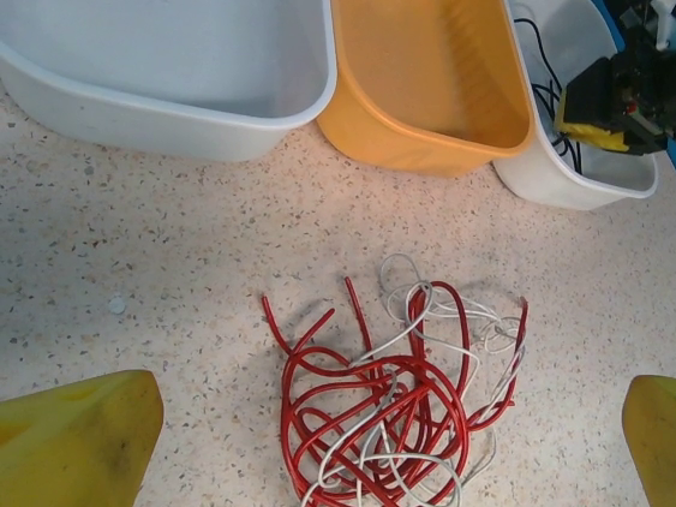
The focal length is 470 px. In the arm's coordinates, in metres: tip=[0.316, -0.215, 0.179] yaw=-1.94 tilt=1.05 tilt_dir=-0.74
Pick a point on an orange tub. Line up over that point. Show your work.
Orange tub: pixel (430, 101)
Spot straight below the gripper: (203, 434)
Error right in the image: about 0.134 m
Error up in the image: about 0.259 m
Image right, in the arm's axes = (cos(yaw), sin(yaw)) = (cos(-1.94), sin(-1.94)) = (-0.361, -0.933)
Image up, in the arm's axes = (-sin(yaw), cos(yaw)) = (0.933, -0.361)
Move = error right * image right + error up * image up = 0.134 * (-0.361, -0.933) + 0.259 * (0.933, -0.361) = (0.193, -0.219) m
Target = tip + move = (0.316, -0.215) + (0.193, -0.219) = (0.509, -0.434) m
Length of the move = sqrt(0.193^2 + (-0.219)^2) = 0.292 m
Lined up before moving (within 0.02 m)? 0.292 >= 0.02, so no
